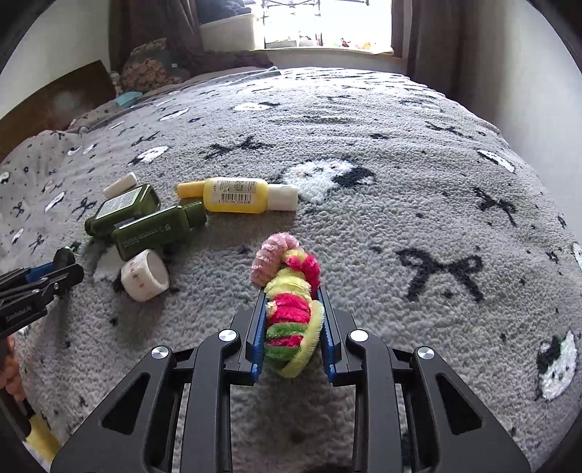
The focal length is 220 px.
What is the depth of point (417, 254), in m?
0.15
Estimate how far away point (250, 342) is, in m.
0.07
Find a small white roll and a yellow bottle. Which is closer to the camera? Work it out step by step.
Small white roll: at (144, 275), depth ≈ 12.8 cm
Yellow bottle: at (223, 194), depth ≈ 18.0 cm
Compare the depths: 12.8 < 18.0
Closer to the camera: small white roll
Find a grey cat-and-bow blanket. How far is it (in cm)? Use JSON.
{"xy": [435, 235], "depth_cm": 16.2}
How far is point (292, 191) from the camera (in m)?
0.19
